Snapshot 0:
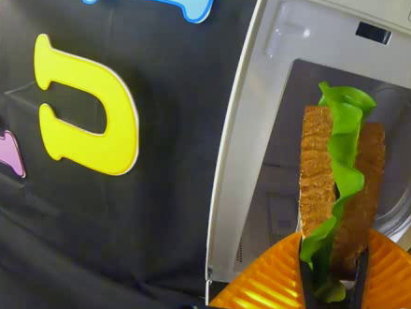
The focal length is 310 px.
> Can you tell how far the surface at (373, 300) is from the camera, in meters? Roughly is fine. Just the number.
0.07
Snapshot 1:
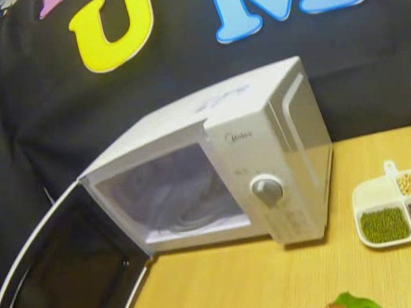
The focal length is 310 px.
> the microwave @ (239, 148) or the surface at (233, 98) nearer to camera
microwave @ (239, 148)
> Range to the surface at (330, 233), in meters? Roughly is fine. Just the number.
0.40
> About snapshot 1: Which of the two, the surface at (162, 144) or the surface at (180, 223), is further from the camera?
surface at (180, 223)
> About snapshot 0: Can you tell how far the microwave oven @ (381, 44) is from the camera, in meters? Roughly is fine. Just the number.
0.14
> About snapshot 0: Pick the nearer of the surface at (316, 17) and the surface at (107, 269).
surface at (316, 17)
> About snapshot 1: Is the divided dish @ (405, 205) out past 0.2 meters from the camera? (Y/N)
Y.
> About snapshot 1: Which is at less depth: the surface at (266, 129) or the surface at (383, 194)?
surface at (266, 129)
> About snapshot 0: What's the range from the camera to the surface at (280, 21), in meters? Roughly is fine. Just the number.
0.14
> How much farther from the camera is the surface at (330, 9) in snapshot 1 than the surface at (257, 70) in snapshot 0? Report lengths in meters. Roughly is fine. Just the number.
0.37
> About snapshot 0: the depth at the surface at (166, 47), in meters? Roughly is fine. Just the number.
0.51
